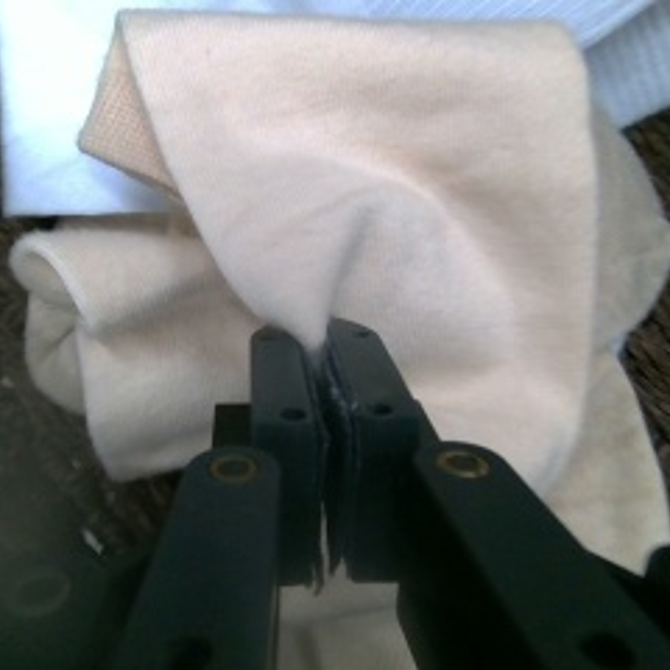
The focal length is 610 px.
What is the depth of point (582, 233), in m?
0.101
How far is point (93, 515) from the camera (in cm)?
17.7
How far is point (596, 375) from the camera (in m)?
0.140
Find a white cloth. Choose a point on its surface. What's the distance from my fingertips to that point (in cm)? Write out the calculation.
Where the fingertips would meet: pixel (303, 381), depth: about 11.2 cm
White cloth: pixel (406, 182), depth: about 10.4 cm
Ahead = object depth - fingertip depth = 10.4 - 11.2 = -0.8 cm
Right of the fingertips: about 1.7 cm
Down from the fingertips: about -3.5 cm
Distance = sqrt(ahead^2 + right^2 + down^2) = sqrt((-0.8)^2 + 1.7^2 + (-3.5)^2) = 4.0 cm
